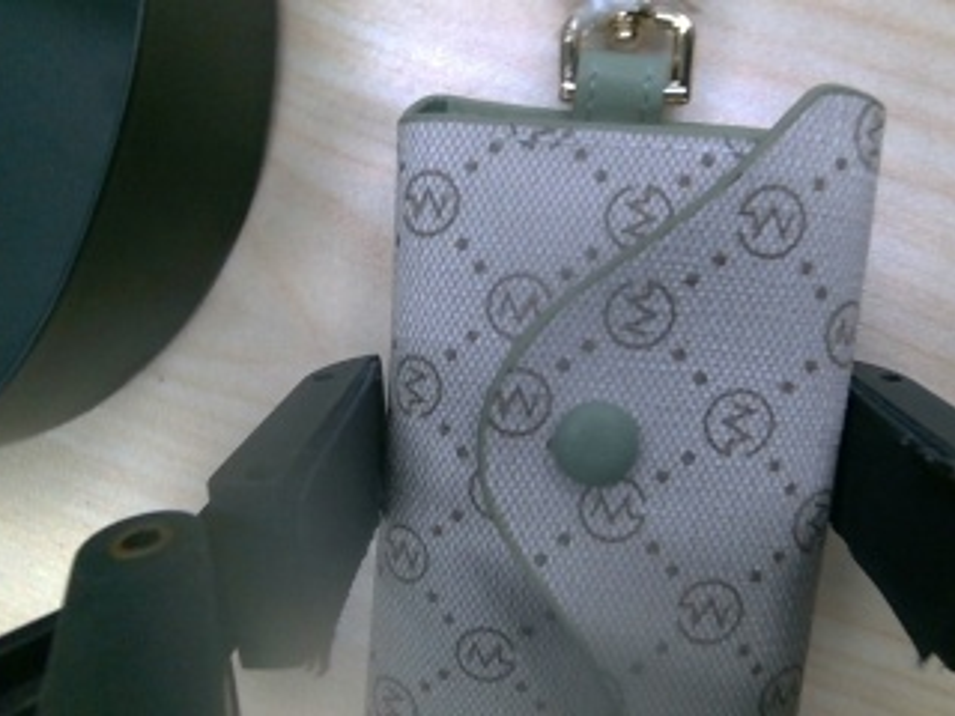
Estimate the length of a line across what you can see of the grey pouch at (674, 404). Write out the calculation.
Real size ≈ 5.7 cm
Edge pixels: (392, 388), (839, 414)
Size in the image = √((839 − 392)² + (414 − 388)²) = 448 px
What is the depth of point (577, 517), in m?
0.079
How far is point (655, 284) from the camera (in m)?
0.076
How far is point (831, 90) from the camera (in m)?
0.074
